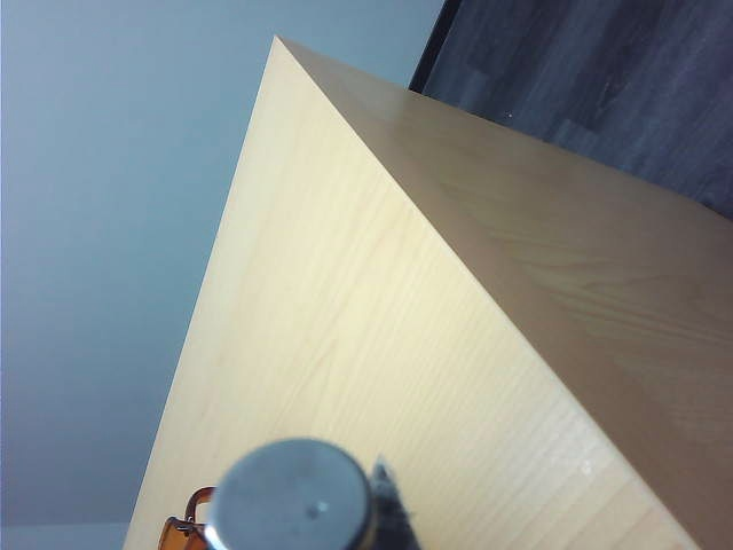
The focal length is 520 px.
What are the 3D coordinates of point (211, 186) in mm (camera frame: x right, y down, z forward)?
(-523, -282, 1686)

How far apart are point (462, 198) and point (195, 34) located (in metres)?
1.434

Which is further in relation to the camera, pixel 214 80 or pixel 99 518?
pixel 99 518

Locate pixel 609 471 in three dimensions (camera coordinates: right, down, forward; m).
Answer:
(0.059, 0.049, 0.130)

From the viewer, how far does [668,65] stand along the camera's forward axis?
1068mm

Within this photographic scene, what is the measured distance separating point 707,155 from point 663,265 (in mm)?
782

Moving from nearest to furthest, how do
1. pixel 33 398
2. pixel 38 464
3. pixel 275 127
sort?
pixel 275 127 → pixel 33 398 → pixel 38 464

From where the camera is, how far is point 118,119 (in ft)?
4.893

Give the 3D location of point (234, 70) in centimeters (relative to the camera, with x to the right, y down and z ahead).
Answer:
(-40.7, -59.5, 153.4)

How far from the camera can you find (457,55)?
1795 mm

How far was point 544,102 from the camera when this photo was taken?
1.376m

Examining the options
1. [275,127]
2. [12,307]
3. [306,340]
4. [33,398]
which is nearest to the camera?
[306,340]

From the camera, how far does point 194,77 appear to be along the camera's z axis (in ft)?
4.936

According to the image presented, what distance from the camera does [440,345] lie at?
0.201 m

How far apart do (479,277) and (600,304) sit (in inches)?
2.52

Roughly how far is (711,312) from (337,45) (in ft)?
5.105

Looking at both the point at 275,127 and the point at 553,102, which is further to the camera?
the point at 553,102

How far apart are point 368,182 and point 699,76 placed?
101.3 cm

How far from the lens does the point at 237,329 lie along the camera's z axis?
0.477 m

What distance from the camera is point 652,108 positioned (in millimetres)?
1084

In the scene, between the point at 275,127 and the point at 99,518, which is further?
the point at 99,518

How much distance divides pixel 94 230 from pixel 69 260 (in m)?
0.133

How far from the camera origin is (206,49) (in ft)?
4.861
